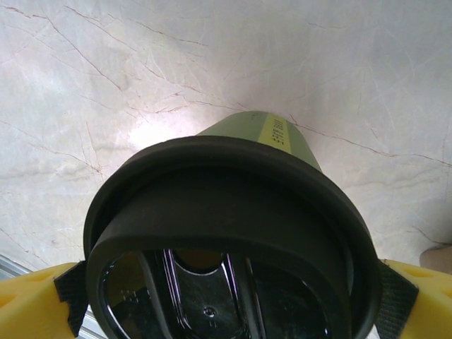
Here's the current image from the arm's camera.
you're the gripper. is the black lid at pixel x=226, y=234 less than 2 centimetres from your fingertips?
Nope.
